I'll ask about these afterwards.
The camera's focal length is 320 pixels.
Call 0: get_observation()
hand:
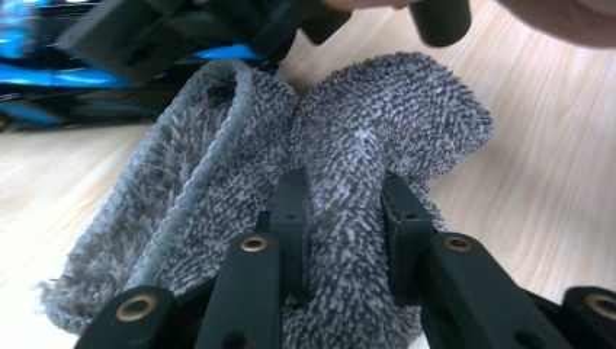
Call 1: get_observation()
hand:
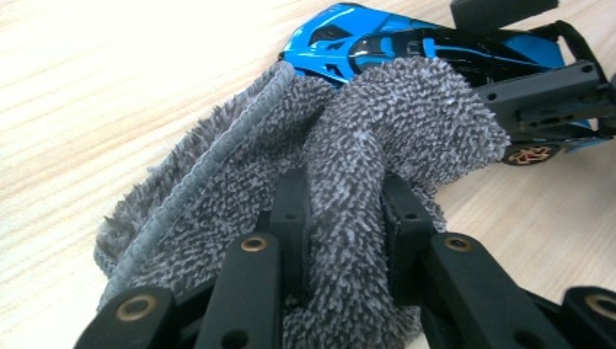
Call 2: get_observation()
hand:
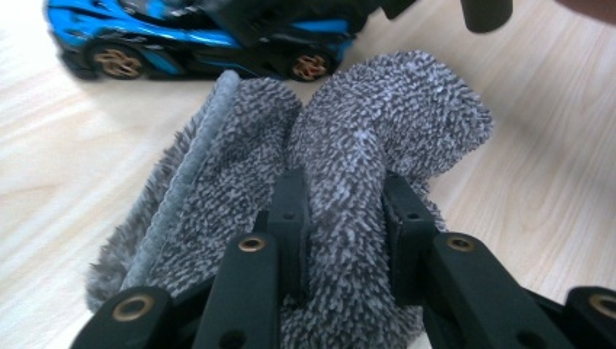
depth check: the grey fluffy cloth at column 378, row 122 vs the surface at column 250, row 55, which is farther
surface at column 250, row 55
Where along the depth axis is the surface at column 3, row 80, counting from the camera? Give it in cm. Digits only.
14.0
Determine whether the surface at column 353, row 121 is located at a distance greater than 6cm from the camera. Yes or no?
yes
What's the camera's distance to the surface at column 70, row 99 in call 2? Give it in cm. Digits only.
14.2
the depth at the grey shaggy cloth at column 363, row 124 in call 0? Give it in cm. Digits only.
7.8
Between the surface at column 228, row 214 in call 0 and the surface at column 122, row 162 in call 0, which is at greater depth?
surface at column 122, row 162 in call 0
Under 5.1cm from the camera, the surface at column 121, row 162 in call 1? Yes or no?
no
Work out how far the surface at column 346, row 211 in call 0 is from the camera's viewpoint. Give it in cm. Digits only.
6.8
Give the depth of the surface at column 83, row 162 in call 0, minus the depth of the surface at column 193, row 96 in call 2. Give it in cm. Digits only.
-3.4
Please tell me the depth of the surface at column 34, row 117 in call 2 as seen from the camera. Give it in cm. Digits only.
13.5
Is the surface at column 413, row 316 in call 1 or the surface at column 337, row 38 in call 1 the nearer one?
surface at column 413, row 316 in call 1
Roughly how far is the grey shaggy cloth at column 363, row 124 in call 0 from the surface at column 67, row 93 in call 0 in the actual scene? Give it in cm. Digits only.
10.5
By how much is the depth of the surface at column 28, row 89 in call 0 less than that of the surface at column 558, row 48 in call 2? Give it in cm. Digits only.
13.7
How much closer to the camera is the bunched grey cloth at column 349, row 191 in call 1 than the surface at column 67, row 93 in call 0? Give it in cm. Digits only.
4.1
